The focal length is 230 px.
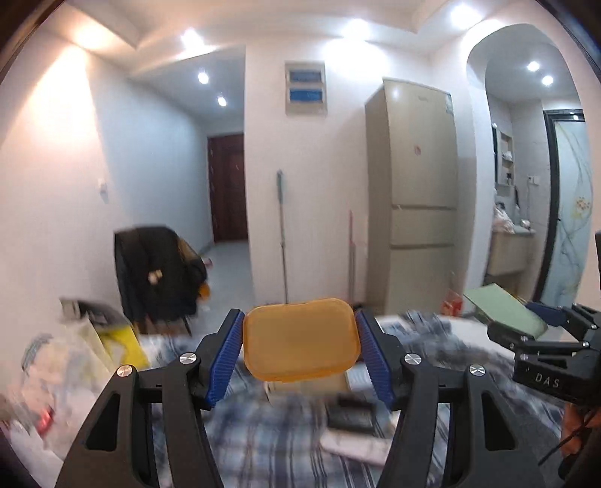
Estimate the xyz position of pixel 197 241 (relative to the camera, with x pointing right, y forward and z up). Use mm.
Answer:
(-1723, 3595, 207)

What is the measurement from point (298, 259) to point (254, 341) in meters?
1.723

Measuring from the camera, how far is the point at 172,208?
272.3 cm

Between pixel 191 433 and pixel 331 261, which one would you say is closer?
pixel 191 433

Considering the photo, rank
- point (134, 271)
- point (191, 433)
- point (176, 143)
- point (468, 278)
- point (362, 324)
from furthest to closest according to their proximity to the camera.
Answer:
point (176, 143), point (468, 278), point (134, 271), point (362, 324), point (191, 433)

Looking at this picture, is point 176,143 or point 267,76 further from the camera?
point 176,143

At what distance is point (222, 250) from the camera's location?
3.988 metres

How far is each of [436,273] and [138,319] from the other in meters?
2.080

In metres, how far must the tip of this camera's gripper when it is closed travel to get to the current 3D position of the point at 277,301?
1.832

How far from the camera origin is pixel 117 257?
1.151m

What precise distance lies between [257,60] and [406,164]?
1439 millimetres

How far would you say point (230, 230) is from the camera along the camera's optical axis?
4.332 metres

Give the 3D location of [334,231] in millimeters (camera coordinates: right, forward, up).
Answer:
(261, 1773, 168)

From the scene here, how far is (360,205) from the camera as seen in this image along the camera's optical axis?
1.723m

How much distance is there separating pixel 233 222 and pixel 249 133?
2905mm

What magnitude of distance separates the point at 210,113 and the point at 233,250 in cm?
248.3

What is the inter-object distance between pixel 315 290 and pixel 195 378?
6.103 feet

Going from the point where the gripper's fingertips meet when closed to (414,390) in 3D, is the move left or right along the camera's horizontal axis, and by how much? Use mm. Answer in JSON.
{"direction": "right", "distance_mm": 34}

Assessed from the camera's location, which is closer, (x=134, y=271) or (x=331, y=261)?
(x=134, y=271)

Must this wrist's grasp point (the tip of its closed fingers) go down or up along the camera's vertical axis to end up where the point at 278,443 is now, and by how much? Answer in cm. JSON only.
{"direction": "down", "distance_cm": 24.2}

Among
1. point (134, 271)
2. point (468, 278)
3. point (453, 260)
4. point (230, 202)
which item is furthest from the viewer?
point (230, 202)

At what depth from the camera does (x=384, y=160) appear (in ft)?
4.220

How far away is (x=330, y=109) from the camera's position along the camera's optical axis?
4.958ft

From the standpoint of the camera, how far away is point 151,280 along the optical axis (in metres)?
1.245

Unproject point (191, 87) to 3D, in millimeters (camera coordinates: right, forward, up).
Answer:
(-1360, 2088, 2071)

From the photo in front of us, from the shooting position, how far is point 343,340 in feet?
0.330

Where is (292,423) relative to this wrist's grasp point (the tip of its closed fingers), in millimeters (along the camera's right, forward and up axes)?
(-12, 159, -231)
